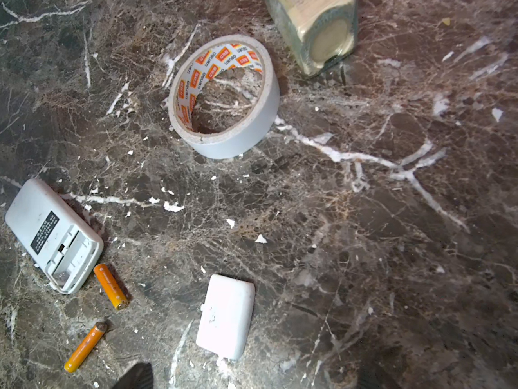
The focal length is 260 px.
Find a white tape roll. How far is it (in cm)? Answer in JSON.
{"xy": [230, 52], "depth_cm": 22.1}
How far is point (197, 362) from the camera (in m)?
0.189
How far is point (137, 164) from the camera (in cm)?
25.2
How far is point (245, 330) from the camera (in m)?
0.179
